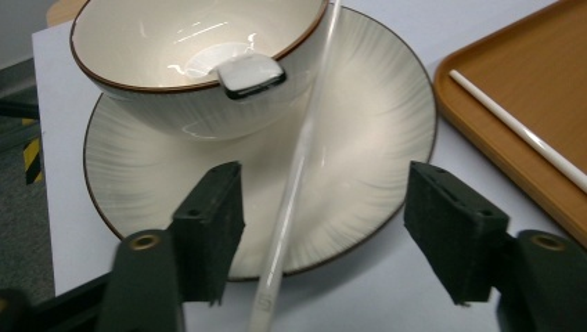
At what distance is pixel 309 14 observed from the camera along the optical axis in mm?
150

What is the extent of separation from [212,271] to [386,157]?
11.2 centimetres

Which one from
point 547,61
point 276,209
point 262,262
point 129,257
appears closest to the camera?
point 129,257

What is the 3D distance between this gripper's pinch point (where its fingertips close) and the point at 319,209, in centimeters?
3.6

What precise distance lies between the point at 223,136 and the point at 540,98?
0.594 feet

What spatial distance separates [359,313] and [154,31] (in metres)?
0.173

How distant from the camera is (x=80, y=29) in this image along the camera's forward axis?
134mm

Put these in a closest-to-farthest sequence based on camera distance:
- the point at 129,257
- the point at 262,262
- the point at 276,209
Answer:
the point at 129,257 < the point at 262,262 < the point at 276,209

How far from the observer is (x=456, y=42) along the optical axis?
0.206m

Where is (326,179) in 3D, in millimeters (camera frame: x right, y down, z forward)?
(17, 7, 156)

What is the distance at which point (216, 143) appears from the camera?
0.172m

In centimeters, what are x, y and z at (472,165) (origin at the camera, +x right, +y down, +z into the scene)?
(9.5, 0.0, 15.9)

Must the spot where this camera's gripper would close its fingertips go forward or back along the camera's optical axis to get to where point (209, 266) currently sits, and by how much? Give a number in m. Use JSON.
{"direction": "back", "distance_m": 0.045}

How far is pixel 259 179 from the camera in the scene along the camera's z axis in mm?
159

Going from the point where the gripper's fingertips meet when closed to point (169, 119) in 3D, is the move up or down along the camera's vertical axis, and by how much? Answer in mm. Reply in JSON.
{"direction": "up", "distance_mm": 26}

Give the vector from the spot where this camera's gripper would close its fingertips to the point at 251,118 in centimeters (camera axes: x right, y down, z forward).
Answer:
(-2.7, -2.7, 1.2)

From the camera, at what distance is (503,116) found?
6.53 inches

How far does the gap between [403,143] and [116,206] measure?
14.1cm

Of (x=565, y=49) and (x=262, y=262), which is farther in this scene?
(x=565, y=49)

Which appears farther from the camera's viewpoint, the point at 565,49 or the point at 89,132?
the point at 565,49

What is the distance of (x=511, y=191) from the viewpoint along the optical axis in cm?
15.0

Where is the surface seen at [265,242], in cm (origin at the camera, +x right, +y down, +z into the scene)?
(-1.3, 3.5, 13.8)

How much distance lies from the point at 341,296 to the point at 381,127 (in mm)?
90

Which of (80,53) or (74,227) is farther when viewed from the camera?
(74,227)

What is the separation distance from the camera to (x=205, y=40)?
0.174 metres

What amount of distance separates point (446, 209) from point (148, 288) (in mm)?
69

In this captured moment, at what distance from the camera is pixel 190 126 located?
0.404ft
